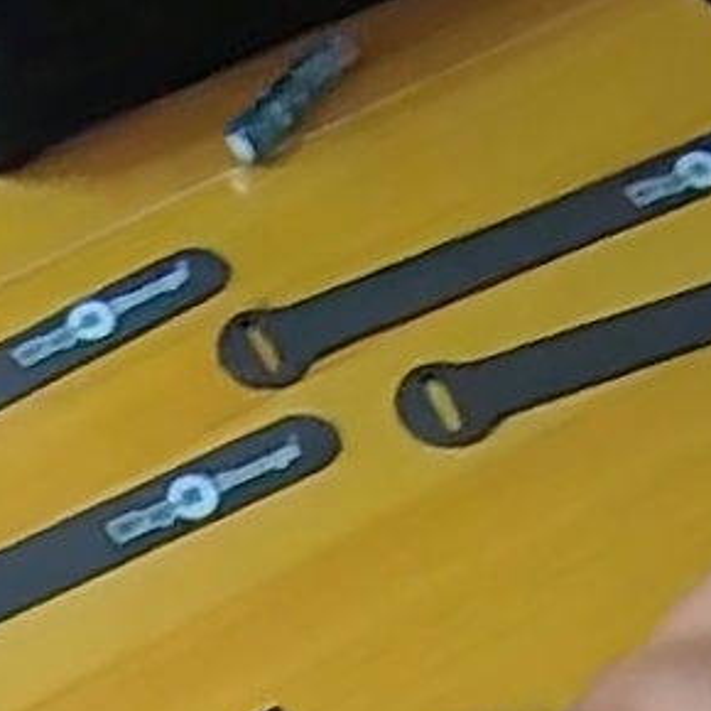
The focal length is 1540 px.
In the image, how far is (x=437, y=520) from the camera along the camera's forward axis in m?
0.41

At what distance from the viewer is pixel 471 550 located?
41.1 cm

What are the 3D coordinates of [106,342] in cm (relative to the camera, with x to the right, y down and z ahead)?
(-7.1, -0.4, 44.1)

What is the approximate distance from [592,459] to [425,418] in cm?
4.6

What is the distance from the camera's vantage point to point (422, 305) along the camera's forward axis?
45.7 centimetres

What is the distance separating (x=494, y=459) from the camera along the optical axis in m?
0.42

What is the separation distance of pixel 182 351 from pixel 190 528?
0.06 meters

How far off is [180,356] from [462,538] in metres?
0.10

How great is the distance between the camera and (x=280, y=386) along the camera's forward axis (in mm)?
434

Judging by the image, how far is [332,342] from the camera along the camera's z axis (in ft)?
1.46

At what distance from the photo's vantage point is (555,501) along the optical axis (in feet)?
1.39

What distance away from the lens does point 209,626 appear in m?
0.38

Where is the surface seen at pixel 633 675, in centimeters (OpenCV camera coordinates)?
(4.8, 5.5, 26.9)

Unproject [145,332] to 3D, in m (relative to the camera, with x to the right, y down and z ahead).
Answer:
(-0.060, -0.007, 0.443)

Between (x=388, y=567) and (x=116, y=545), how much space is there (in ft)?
0.23

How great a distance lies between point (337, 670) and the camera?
38.5cm
